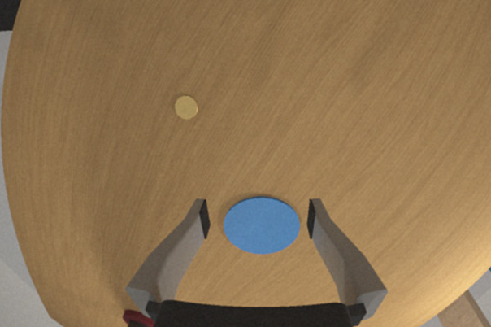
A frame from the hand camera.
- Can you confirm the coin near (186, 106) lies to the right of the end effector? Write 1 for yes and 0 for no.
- 0
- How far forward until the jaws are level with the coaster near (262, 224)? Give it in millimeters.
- Close to 79 mm.
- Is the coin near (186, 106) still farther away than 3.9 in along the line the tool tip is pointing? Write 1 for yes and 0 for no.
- 0
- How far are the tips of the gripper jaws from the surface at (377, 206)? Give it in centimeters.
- 17.5 cm from the fingertips.
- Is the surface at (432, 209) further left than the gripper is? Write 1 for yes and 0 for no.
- 0
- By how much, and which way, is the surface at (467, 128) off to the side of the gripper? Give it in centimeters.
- Best guess: 26.0 cm to the right.
